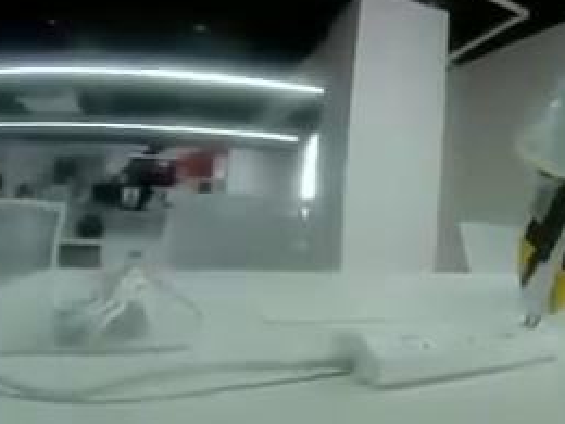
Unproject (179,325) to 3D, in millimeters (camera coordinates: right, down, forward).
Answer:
(-103, 105, 431)

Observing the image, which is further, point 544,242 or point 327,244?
point 327,244

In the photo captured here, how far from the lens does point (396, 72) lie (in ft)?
10.163

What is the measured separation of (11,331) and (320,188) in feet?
10.422

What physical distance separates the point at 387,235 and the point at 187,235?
203.3cm

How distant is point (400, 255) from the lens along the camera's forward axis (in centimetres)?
310.3

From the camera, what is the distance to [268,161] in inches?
180.90

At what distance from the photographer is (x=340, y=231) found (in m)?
3.091

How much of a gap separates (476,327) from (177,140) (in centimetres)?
434.1

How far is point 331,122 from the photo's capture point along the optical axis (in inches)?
133.06

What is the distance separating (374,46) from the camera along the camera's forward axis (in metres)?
3.073

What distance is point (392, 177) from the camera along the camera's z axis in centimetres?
309.6

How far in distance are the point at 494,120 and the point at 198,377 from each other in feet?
11.025

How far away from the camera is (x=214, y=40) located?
413.7cm

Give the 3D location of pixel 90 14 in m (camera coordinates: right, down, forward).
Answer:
(-1.900, -1.822, 3.786)

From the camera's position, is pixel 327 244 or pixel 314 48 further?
pixel 314 48

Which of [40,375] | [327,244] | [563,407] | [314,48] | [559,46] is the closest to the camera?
[563,407]

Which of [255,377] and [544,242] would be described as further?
[544,242]

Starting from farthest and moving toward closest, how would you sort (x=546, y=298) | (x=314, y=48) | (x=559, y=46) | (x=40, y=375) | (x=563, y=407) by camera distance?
(x=314, y=48)
(x=559, y=46)
(x=546, y=298)
(x=40, y=375)
(x=563, y=407)

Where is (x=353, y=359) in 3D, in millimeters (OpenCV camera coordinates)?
(51, 113, 337)

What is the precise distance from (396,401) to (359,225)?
282.1cm

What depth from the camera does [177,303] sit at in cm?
48.7

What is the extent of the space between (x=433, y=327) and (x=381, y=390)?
0.081 m
